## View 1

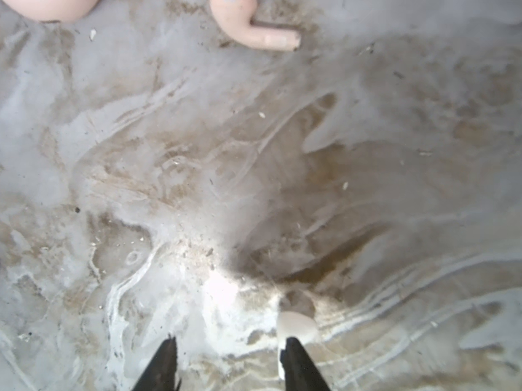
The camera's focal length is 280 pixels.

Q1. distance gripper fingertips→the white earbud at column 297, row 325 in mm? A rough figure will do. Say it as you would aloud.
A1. Forty-two millimetres

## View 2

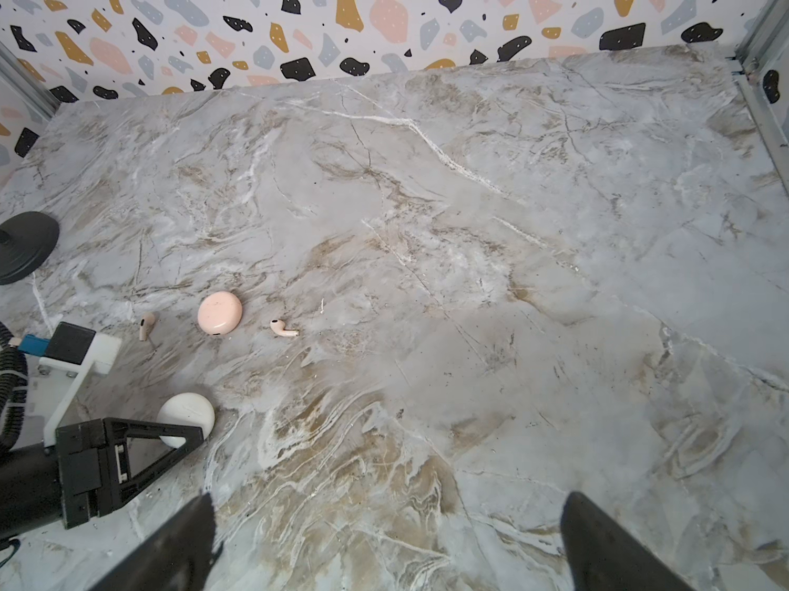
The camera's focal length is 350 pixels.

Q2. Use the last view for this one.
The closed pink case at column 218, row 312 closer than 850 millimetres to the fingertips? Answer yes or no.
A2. Yes

